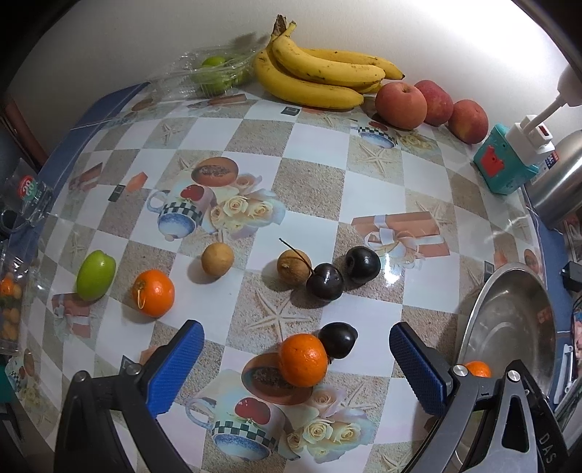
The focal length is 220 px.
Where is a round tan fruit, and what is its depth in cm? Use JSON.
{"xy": [217, 260], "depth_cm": 15.5}
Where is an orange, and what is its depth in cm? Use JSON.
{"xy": [302, 352], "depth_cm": 12.4}
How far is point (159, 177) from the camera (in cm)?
20.7
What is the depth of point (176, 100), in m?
0.270
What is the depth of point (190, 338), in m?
0.091
